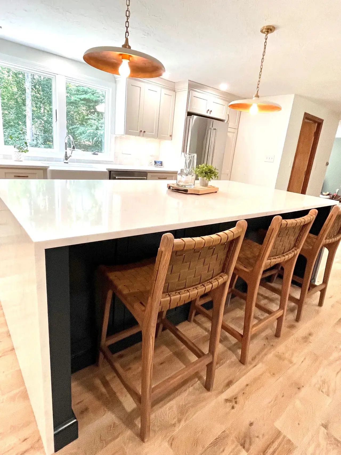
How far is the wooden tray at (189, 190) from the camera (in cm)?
184.7
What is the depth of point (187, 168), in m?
1.861
